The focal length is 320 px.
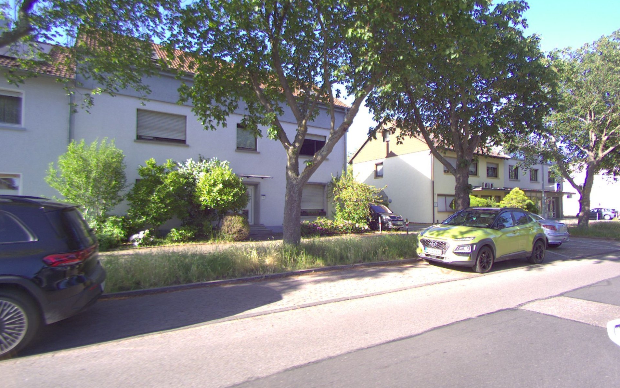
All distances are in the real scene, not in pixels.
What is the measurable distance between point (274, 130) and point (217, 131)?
836 centimetres

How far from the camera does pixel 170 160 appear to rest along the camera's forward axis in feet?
45.0

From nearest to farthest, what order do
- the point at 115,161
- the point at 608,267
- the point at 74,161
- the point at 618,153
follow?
the point at 608,267
the point at 74,161
the point at 115,161
the point at 618,153

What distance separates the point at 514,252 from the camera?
8.69 m

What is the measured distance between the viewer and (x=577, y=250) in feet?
35.2

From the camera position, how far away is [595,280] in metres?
6.47

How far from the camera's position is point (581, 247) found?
11.5 m

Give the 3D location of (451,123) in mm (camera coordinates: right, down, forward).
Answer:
(5588, -2683, 12592)

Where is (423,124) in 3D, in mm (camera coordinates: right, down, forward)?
(5485, -3226, 15420)

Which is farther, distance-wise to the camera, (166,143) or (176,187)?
(166,143)

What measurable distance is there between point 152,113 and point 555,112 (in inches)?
833

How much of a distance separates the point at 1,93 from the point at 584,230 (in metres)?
27.1

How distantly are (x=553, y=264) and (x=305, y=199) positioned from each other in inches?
491

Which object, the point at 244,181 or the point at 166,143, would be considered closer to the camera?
the point at 166,143

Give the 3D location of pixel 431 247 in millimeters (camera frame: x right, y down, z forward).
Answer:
(3121, 1313, 8177)

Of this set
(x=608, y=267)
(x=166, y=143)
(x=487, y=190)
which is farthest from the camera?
(x=487, y=190)

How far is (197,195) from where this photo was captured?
12.8 metres

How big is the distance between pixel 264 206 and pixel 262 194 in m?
0.59

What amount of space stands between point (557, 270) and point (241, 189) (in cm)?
1065

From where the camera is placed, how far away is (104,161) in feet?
37.6

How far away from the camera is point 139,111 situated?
14119mm

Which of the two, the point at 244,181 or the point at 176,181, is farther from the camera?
the point at 244,181

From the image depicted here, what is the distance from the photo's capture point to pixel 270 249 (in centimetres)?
787
